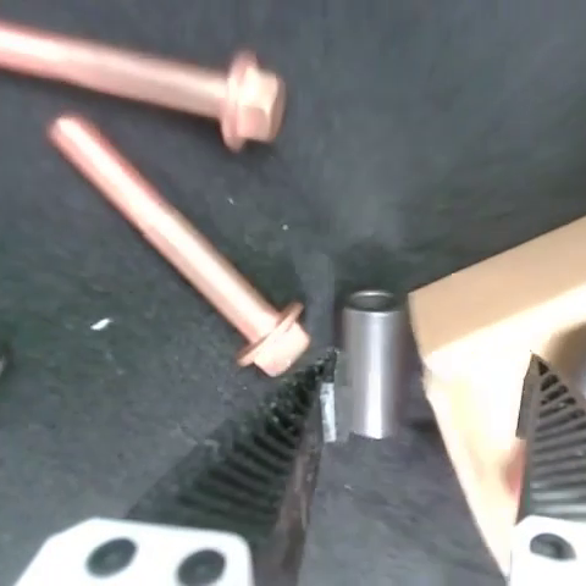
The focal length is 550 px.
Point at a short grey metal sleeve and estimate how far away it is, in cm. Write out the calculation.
Pixel: (375, 322)
Endpoints: (374, 289), (374, 437)
Size in pixels = 437 - 289 = 148 px
True size ≈ 4.1 cm
Distance from the camera = focal length · true size / size in pixels = 550 · 4.1 / 148 = 15.2 cm
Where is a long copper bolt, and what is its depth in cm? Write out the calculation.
Pixel: (277, 336)
Endpoints: (74, 165), (297, 357)
Size in pixels = √((297 - 74)² + (357 - 165)²) = 294 px
True size ≈ 7.5 cm
Distance from the camera = focal length · true size / size in pixels = 550 · 7.5 / 294 = 14.0 cm
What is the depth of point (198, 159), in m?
0.142
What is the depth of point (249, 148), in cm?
14.1
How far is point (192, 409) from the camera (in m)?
0.166
